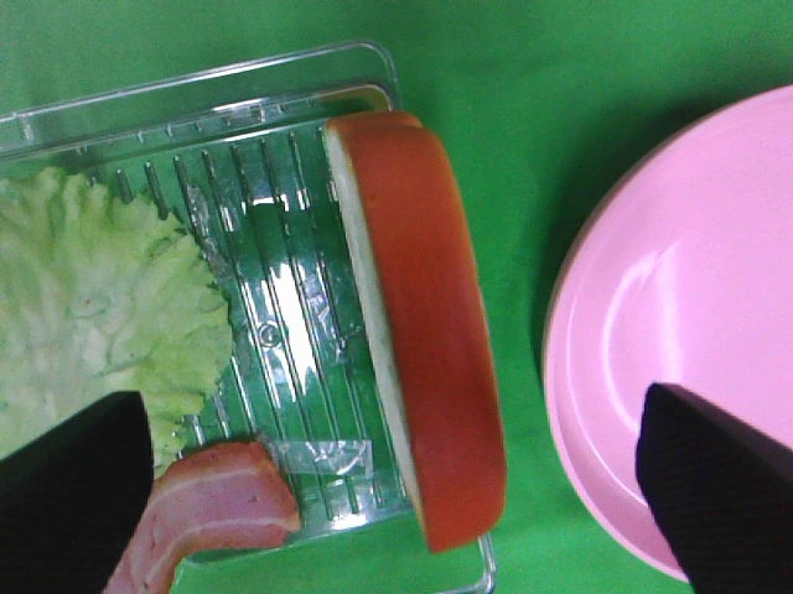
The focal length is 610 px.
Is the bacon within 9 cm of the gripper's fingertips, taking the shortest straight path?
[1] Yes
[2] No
[2]
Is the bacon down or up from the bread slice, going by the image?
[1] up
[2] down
[2]
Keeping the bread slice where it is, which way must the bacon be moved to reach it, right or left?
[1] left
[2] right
[2]
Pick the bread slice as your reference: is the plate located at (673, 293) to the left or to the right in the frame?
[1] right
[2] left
[1]
